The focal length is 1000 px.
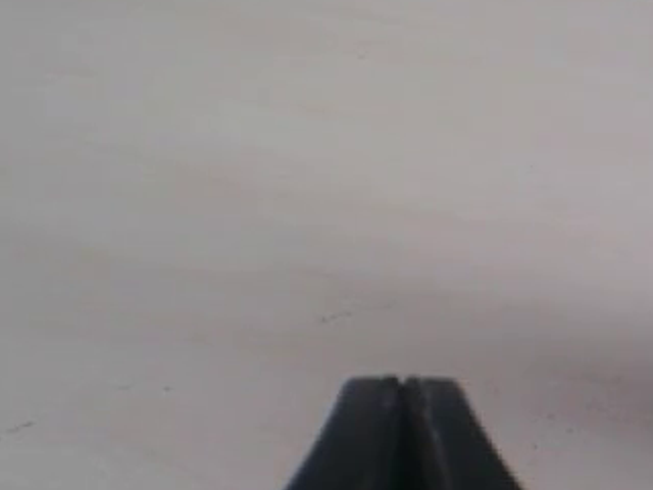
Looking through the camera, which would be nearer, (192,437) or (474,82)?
(192,437)

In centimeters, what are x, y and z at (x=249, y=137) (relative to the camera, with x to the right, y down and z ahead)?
(-3.6, -5.1, 47.5)

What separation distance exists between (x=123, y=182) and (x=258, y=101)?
9.3cm

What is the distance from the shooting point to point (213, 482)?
0.325m

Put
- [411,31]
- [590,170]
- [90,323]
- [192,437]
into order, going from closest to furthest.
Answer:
[192,437] < [90,323] < [590,170] < [411,31]

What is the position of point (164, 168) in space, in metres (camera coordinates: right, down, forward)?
(-0.071, -0.034, 0.449)

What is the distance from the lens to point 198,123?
0.479 m

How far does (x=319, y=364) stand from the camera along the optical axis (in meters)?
0.367

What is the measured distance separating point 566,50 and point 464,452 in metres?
0.522

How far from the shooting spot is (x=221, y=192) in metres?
0.439

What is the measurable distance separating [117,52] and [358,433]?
0.451m

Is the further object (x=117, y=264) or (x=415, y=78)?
(x=415, y=78)

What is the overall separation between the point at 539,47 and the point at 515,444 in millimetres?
305

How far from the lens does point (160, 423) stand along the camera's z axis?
0.340 meters

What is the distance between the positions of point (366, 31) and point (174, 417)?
11.81 inches

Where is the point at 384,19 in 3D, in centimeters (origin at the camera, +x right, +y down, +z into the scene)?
(3.4, -13.3, 58.6)

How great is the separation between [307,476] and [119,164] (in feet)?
1.215

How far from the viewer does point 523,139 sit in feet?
1.642

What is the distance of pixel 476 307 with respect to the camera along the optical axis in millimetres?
400

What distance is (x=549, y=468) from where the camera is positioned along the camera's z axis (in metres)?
0.341

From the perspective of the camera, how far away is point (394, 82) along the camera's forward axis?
530 mm

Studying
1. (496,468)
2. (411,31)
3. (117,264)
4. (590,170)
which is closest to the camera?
(496,468)
